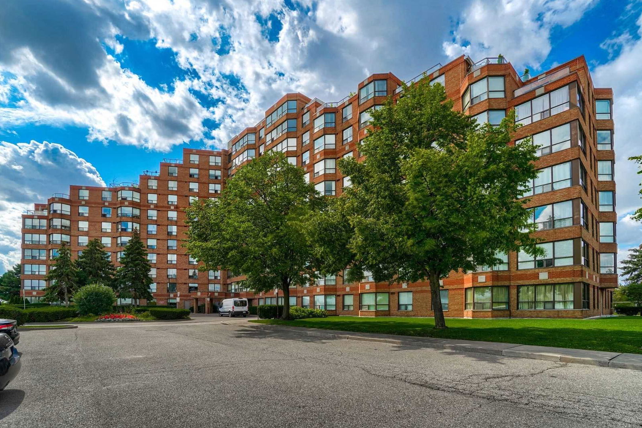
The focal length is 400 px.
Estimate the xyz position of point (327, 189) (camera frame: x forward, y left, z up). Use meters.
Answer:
(48.06, -0.75, 3.01)

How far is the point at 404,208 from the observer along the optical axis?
16.5m

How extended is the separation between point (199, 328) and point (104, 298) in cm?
1720

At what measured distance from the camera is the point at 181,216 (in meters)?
72.9

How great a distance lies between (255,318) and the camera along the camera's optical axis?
4184cm

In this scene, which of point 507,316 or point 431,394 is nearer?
point 431,394

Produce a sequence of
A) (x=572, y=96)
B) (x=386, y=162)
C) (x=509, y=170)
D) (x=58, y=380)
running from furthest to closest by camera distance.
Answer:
(x=572, y=96) > (x=386, y=162) > (x=509, y=170) > (x=58, y=380)

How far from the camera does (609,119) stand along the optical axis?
39.7 meters

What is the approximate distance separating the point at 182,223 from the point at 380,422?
71.3 meters

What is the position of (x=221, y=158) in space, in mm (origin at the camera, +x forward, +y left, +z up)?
(75682, 18956, 10579)

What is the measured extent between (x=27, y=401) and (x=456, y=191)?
44.7 ft

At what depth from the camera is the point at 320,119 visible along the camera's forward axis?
5072 centimetres

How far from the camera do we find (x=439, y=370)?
31.1 feet

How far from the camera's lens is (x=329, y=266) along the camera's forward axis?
21.3 metres

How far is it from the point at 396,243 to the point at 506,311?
18.0 meters

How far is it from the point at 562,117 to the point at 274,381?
2909 cm

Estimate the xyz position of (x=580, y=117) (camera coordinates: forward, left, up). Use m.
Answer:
(28.33, -18.53, 6.92)

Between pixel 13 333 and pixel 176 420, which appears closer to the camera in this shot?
pixel 176 420

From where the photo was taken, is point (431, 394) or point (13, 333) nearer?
point (431, 394)

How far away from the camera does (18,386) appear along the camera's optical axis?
8.01 meters

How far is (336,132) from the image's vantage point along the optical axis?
48.8 m

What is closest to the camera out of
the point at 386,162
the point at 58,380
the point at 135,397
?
the point at 135,397

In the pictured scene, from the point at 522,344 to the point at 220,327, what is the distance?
62.6ft
